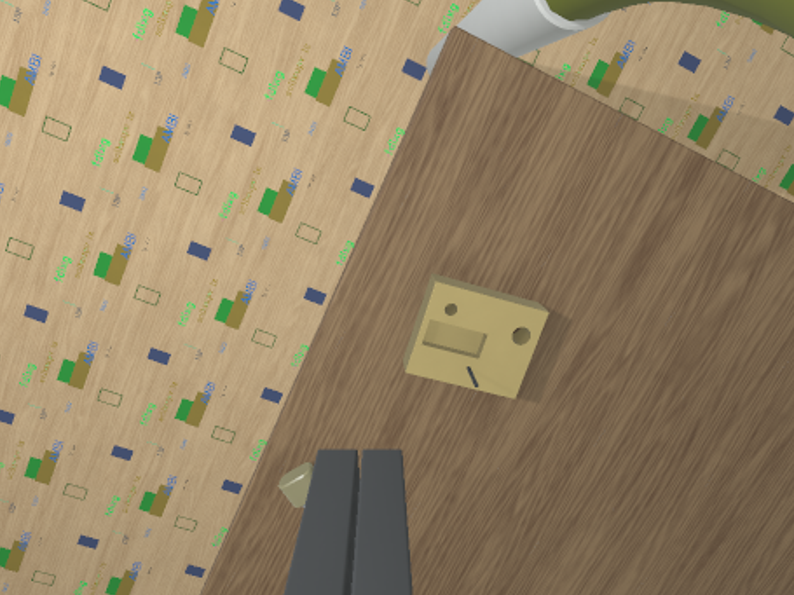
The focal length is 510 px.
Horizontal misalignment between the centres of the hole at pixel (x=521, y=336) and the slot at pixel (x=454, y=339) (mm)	71
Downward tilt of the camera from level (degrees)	70
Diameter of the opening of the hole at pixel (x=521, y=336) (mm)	20
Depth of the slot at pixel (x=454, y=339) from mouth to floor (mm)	11
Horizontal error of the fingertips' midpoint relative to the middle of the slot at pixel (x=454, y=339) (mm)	166
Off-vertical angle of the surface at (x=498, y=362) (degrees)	90
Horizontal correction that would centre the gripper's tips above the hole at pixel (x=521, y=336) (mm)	215
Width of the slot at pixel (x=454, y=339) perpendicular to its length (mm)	29
